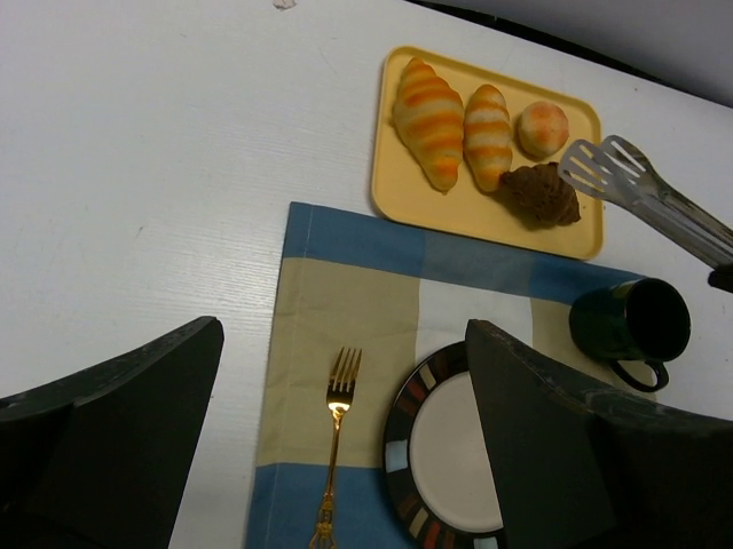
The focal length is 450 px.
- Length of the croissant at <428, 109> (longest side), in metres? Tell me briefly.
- The actual length of the croissant at <428, 109> is close to 0.122 metres.
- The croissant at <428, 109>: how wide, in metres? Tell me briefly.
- In reality, the croissant at <428, 109> is 0.073 metres wide.
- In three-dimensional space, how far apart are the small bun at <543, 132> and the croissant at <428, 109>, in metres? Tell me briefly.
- The distance from the small bun at <543, 132> to the croissant at <428, 109> is 0.156 metres.
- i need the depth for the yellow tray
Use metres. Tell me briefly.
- Seen from the camera, the yellow tray lies at a depth of 0.499 metres.
